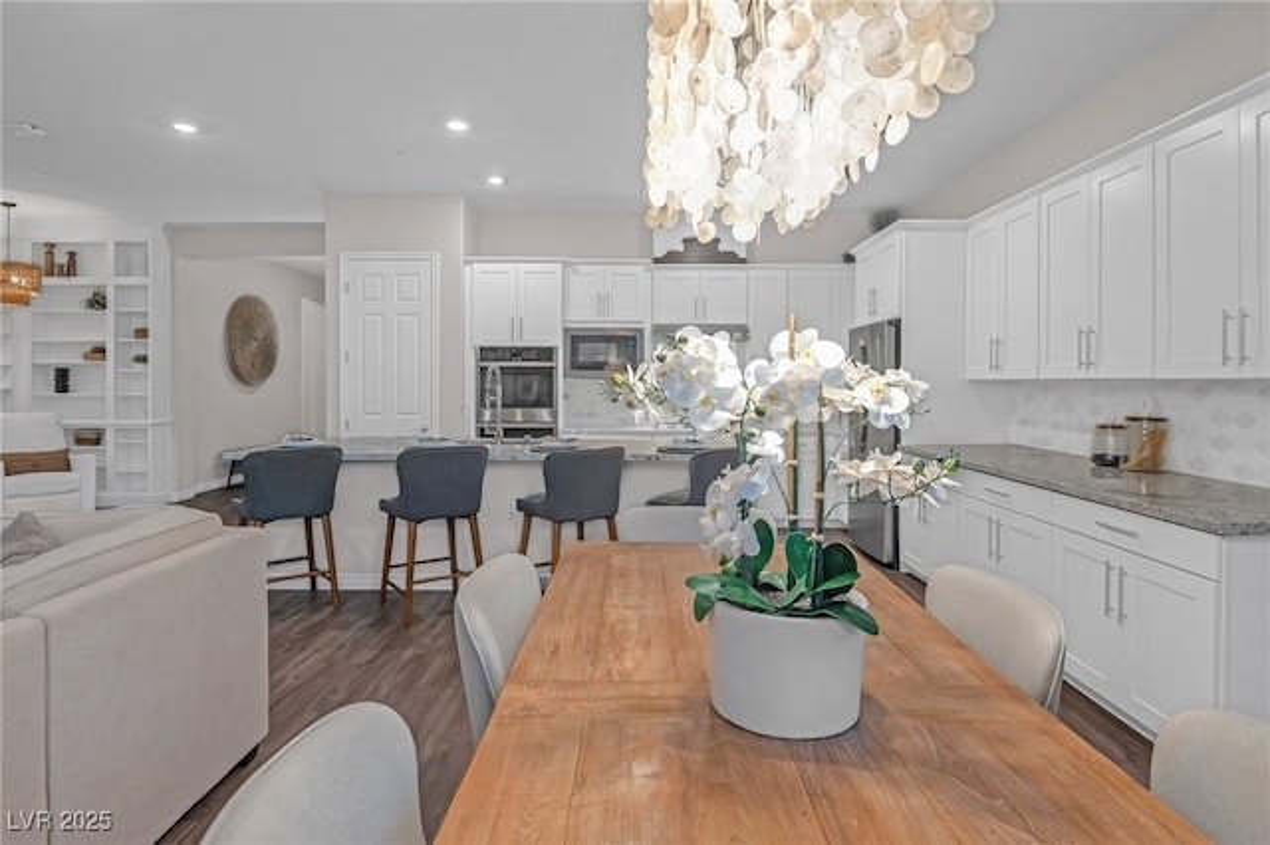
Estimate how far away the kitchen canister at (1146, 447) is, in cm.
318.0
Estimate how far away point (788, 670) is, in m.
1.01
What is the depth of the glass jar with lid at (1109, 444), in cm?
338.1
